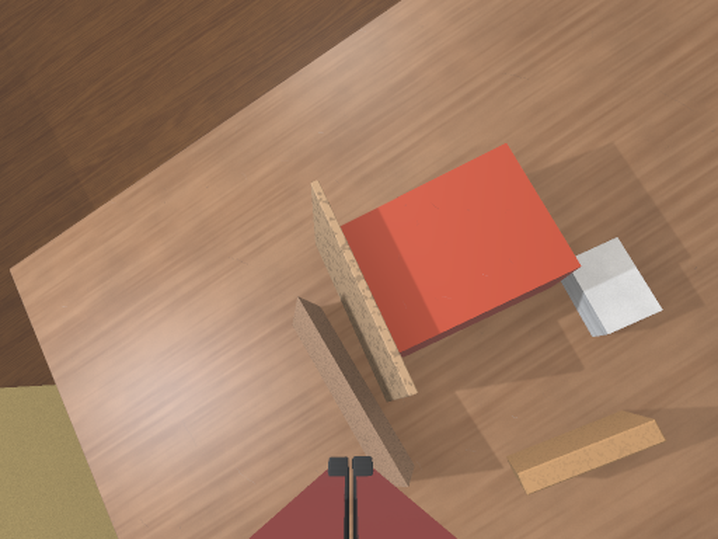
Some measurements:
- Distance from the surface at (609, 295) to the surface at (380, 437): 155 mm
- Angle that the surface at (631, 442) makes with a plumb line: 90°
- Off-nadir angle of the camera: 15°
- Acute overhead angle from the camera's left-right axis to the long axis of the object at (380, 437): 58°
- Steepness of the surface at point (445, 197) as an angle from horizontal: 0°
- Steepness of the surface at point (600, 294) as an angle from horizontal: 0°
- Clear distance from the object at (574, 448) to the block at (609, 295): 46 mm
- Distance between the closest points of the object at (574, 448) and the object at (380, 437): 57 mm
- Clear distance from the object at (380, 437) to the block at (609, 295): 139 mm
